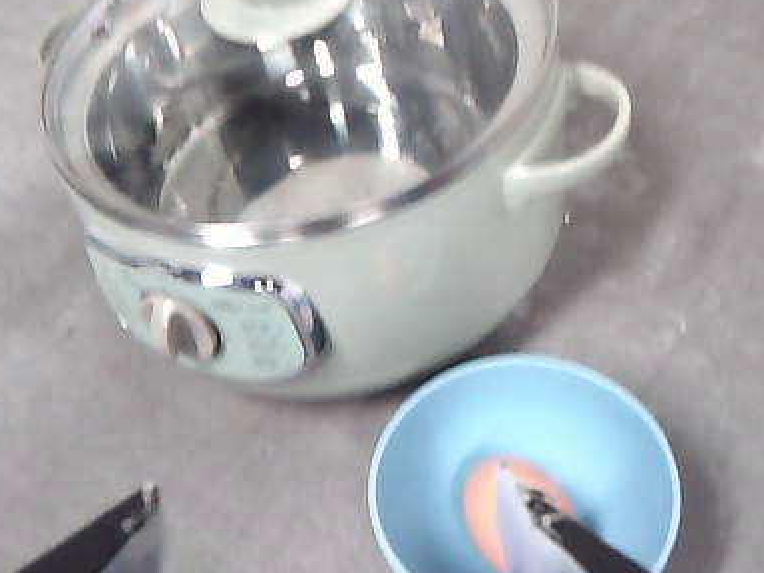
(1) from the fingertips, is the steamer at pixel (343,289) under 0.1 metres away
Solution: nope
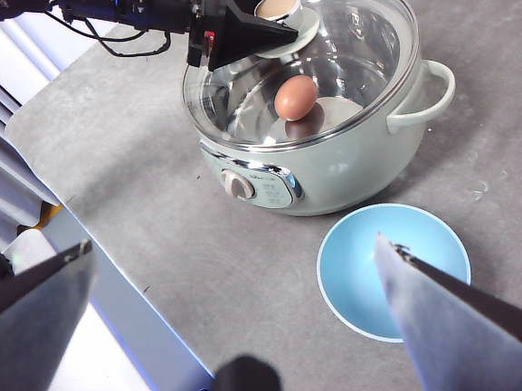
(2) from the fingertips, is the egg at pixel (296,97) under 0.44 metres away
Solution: yep
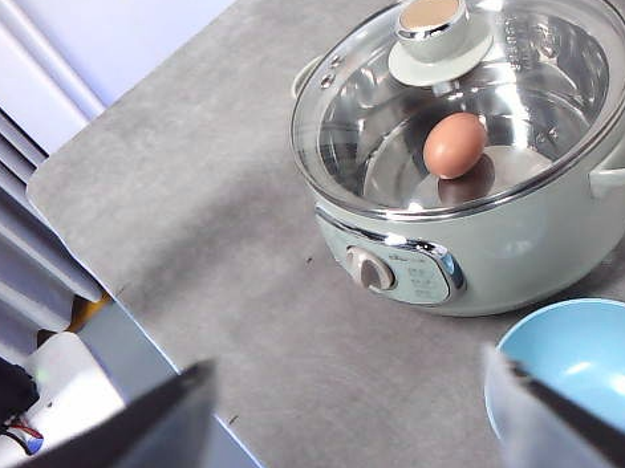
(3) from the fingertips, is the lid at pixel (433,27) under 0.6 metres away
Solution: yep
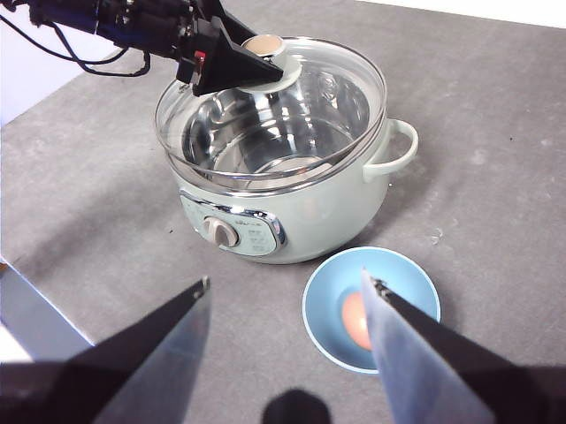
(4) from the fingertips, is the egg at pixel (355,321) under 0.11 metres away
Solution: nope
